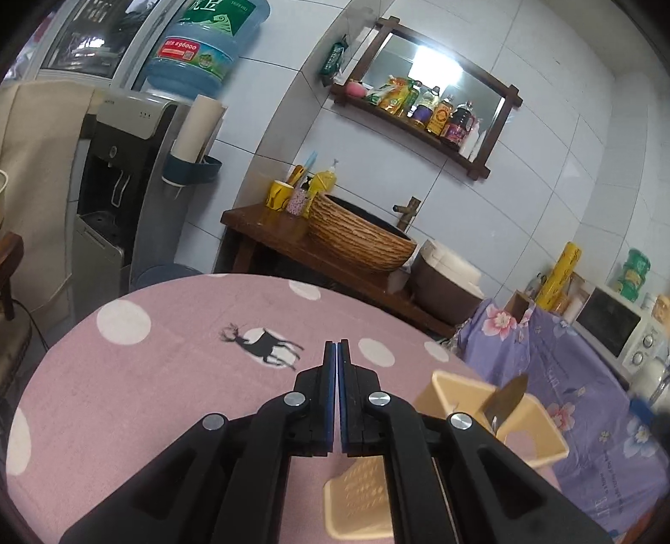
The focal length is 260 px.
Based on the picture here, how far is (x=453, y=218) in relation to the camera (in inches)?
42.53

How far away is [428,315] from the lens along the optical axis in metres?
0.728

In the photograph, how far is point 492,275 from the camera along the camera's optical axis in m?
1.138

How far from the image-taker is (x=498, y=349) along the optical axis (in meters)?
0.695

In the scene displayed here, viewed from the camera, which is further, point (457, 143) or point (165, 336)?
point (457, 143)

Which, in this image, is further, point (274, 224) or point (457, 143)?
point (457, 143)

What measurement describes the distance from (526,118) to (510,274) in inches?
32.47

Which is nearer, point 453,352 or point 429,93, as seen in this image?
point 453,352

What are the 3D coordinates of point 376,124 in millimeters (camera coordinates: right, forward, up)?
(178, 990, 640)

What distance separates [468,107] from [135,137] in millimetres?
1168

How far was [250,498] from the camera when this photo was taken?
3.9cm

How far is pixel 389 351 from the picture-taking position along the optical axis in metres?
0.445

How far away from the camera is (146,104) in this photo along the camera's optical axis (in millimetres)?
400

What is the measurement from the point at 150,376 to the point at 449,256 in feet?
2.320

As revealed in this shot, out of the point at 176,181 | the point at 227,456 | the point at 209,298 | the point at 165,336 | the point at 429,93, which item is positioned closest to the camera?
the point at 227,456

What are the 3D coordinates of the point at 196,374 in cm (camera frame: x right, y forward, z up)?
(-14.0, 22.3, -10.2)

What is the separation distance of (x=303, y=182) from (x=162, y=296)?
35.08 inches

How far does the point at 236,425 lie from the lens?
66 mm

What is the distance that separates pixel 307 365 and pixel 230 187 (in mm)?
640

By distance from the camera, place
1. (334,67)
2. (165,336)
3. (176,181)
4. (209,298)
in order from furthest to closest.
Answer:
(334,67)
(176,181)
(209,298)
(165,336)

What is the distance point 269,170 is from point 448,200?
0.765 metres

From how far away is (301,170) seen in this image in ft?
3.362

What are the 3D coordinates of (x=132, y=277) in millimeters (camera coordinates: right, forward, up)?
(-608, 611, -11)
